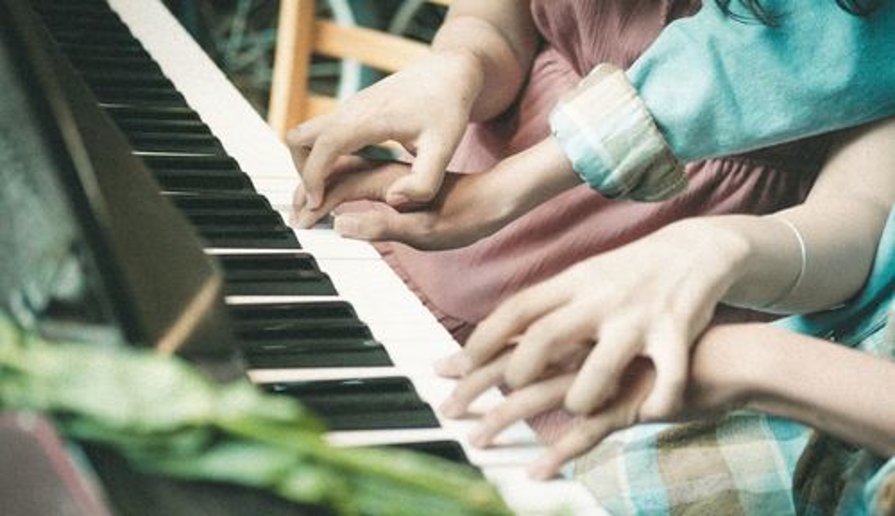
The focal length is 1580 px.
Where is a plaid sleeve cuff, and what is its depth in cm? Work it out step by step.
Location: (614, 138)
Endpoints: (575, 88), (664, 197)
Apparent size = √((664 − 575)² + (197 − 88)²) = 141 px
True size ≈ 8.4 cm
Distance from the camera = focal length × true size / apparent size = 1580 × 8.4 / 141 = 94.1 cm
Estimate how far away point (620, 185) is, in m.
0.947
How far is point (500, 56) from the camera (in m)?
1.135
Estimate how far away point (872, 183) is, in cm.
95.6
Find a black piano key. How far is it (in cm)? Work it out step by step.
Location: (362, 404)
Endpoints: (264, 386), (434, 412)
Apparent size = √((434 − 264)² + (412 − 386)²) = 172 px
True size ≈ 8.8 cm
Distance from the camera = focal length × true size / apparent size = 1580 × 8.8 / 172 = 80.8 cm
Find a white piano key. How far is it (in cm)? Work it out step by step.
Location: (321, 373)
Endpoints: (249, 377), (401, 371)
Apparent size = √((401 − 249)² + (377 − 371)²) = 152 px
True size ≈ 7.9 cm
Distance from the camera = focal length × true size / apparent size = 1580 × 7.9 / 152 = 82.1 cm
